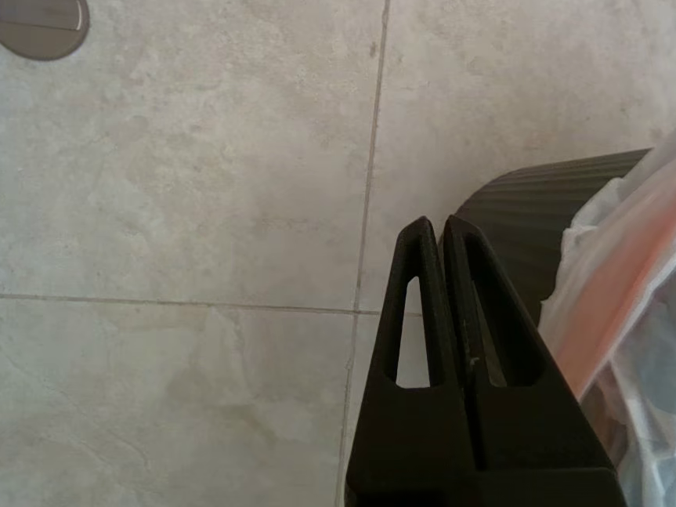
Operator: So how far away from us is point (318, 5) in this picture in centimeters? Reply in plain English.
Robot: Around 36.8 centimeters.
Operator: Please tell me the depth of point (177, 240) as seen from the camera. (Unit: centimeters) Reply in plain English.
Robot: Roughly 37.7 centimeters from the viewpoint.
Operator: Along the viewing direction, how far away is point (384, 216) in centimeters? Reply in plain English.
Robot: About 39.4 centimeters from the camera.
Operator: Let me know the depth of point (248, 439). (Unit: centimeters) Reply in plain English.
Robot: 40.4 centimeters.
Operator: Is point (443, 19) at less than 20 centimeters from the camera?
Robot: No
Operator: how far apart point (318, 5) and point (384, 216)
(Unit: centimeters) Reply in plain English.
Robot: approx 15.9 centimeters
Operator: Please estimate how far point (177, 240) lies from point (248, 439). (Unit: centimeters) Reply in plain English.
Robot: Estimated: 16.2 centimeters.
